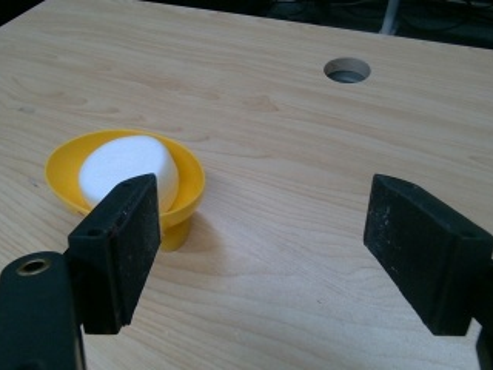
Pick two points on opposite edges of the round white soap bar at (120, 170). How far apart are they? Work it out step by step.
Real size ≈ 6.6 cm
Endpoints: (82, 167), (178, 176)
Size in the image = sqrt((178 - 82)^2 + (176 - 167)^2) = 96 px
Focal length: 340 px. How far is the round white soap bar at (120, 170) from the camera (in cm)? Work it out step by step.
Distance from the camera = focal length * real size / size in the image = 340 * 6.6 / 96 = 23.4 cm
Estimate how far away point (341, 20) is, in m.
1.655
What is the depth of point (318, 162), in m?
0.293
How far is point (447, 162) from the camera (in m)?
0.278
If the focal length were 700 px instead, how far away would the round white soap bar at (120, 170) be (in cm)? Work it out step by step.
Distance from the camera = focal length * real size / size in the image = 700 * 6.6 / 96 = 48.1 cm
